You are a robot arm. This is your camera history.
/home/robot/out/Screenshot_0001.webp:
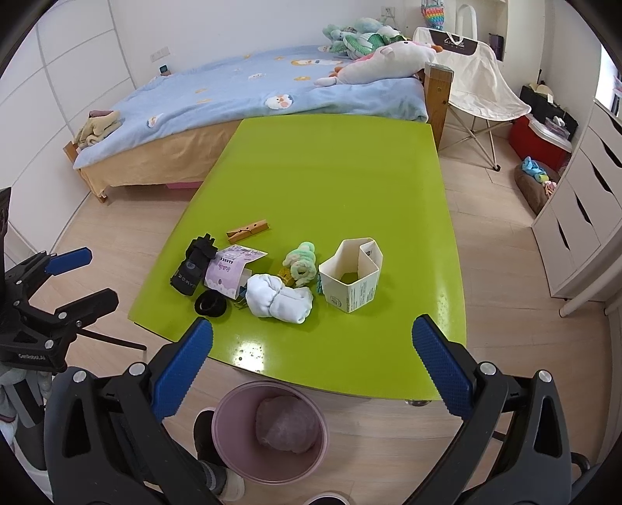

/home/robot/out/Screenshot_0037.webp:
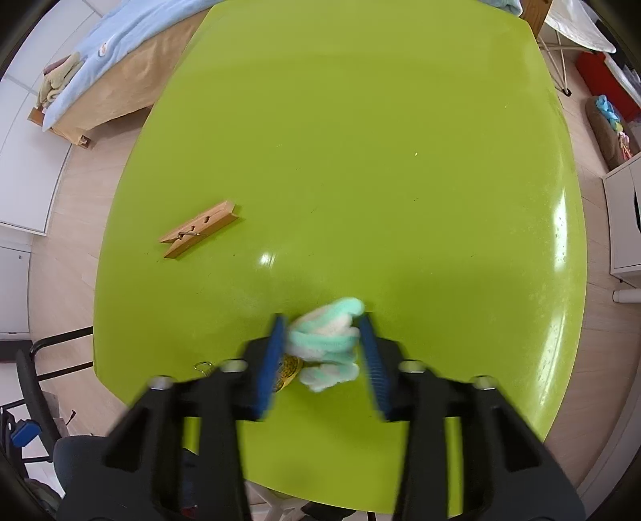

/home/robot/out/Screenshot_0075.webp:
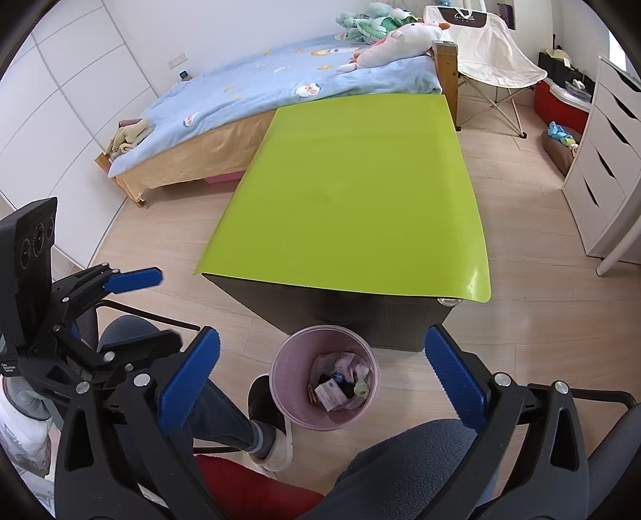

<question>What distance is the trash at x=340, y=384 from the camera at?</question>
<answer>approx. 0.546 m</answer>
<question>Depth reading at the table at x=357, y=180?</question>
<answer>approx. 0.403 m</answer>
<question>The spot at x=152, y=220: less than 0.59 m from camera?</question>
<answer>no</answer>
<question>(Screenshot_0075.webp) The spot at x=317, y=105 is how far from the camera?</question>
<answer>approx. 0.610 m</answer>
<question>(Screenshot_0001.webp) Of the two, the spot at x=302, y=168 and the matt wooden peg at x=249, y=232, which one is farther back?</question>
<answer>the spot at x=302, y=168</answer>
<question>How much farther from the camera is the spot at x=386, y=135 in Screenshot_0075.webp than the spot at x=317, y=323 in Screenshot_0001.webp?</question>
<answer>0.203 m</answer>
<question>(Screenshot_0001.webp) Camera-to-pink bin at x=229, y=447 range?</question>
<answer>approx. 0.325 m</answer>
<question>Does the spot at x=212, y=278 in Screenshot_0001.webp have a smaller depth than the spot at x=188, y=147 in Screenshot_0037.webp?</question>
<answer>no</answer>
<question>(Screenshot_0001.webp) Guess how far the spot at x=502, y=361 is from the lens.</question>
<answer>approx. 0.485 m</answer>
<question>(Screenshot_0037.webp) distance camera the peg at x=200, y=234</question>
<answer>approx. 0.143 m</answer>
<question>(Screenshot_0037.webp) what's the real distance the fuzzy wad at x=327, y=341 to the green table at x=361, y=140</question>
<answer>approx. 0.118 m</answer>
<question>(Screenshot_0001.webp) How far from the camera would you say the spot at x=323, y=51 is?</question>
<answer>approx. 1.083 m</answer>
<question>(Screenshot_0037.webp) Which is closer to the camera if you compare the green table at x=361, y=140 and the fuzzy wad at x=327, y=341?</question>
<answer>the fuzzy wad</answer>
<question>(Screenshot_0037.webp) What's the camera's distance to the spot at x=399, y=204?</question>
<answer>approx. 0.132 m</answer>
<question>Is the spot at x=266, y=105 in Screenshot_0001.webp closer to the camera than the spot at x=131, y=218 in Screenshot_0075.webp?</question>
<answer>yes</answer>
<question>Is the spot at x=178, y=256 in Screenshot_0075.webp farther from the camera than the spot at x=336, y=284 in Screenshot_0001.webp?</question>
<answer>yes</answer>
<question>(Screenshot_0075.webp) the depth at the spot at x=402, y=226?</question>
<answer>approx. 0.333 m</answer>
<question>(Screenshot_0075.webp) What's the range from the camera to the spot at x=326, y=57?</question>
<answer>approx. 0.893 m</answer>
